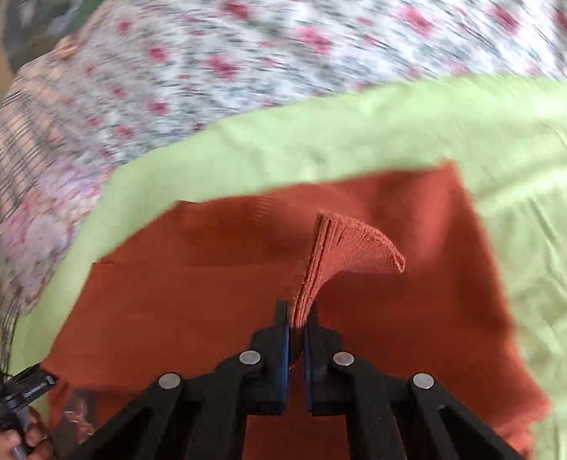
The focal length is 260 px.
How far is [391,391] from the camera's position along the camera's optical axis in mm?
61

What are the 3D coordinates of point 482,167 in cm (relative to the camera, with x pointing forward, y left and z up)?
(18.7, -18.8, 6.2)

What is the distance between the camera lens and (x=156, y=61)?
1.060ft

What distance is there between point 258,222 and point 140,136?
403 millimetres

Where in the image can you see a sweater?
[350, 250]

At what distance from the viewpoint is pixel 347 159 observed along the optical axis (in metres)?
0.273

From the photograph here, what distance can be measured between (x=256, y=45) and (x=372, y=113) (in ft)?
0.628

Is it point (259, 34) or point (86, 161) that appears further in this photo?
point (86, 161)

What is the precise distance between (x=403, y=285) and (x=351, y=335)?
0.052m

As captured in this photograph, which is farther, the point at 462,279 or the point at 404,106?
the point at 404,106

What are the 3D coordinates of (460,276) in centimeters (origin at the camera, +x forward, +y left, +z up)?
(14.5, -12.1, -3.1)

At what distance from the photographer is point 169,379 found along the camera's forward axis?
2.47 inches

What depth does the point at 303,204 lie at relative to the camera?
236 mm

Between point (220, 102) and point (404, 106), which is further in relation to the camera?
point (220, 102)

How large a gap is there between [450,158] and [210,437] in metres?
0.274

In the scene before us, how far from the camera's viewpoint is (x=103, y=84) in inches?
14.61

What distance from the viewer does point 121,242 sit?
1.234 ft

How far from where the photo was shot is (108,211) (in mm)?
465
